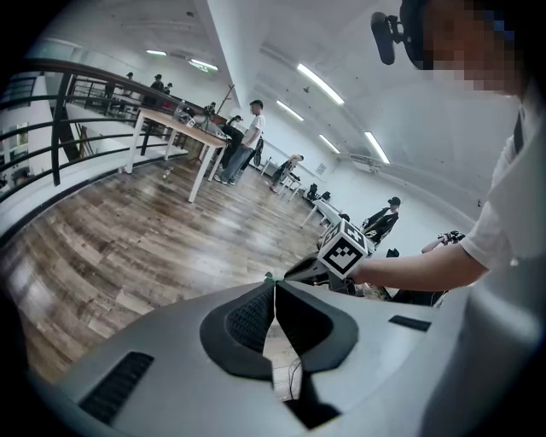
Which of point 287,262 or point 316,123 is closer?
point 287,262

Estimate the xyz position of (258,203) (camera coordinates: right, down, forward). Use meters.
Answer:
(-0.308, -0.302, 2.713)

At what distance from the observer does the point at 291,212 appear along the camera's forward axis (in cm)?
356.3

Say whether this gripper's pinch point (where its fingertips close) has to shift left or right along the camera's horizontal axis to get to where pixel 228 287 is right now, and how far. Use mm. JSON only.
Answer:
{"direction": "left", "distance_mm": 343}

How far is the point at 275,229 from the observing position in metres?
2.145

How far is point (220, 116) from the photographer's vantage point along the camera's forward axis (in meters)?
4.950

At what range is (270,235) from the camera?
1871mm

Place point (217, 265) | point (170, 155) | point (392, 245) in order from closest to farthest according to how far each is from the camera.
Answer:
1. point (217, 265)
2. point (170, 155)
3. point (392, 245)

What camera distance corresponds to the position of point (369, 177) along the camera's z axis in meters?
4.669

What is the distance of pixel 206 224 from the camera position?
1253mm

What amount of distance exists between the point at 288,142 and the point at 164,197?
6.278m

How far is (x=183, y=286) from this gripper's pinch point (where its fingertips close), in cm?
88.5

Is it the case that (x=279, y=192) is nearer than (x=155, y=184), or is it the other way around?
(x=155, y=184)

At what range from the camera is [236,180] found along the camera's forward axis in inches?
124.33

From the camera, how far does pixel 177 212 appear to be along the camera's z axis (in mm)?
1130

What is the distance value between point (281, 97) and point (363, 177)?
4999mm

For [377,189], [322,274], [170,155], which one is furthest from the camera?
[377,189]

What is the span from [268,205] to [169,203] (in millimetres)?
2061

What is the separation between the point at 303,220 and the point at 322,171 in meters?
4.389

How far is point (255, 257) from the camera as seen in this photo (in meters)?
1.308

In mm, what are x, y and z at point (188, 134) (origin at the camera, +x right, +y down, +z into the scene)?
(-850, -832, 1015)

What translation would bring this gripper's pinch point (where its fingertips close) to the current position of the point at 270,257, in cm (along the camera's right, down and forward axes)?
(-4.7, 40.3, 133.3)

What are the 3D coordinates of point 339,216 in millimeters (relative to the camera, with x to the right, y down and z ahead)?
(1172, -25, 2157)

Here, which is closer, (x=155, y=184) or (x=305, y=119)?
(x=155, y=184)

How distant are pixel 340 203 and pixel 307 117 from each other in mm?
4241

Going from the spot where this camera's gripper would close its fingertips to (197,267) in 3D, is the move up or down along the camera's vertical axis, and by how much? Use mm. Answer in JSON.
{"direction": "down", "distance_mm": 313}

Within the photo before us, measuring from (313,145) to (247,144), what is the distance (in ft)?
17.300
